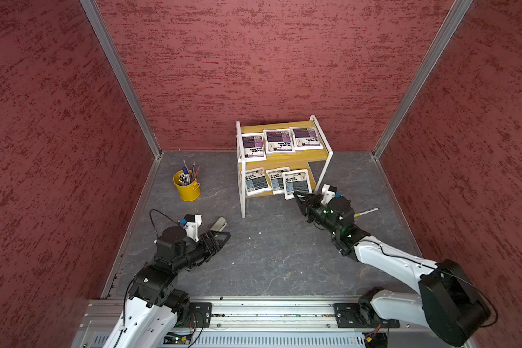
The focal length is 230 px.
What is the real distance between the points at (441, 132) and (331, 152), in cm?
45.8
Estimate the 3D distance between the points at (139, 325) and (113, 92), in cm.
82.3
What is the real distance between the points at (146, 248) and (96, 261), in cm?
16.1
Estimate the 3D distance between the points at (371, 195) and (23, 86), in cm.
124.8
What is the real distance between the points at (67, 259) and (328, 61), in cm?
110.6
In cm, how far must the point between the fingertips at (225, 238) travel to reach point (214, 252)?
10.3
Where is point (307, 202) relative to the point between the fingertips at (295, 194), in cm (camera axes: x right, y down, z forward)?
2.3, 1.8, -10.2
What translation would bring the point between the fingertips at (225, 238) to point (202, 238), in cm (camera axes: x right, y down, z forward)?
-5.5, -2.4, -9.0
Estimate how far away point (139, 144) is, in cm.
110.7
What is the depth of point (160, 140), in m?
1.221
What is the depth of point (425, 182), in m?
0.920
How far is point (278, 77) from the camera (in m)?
0.940
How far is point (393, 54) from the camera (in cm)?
88.0
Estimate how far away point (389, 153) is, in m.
1.171
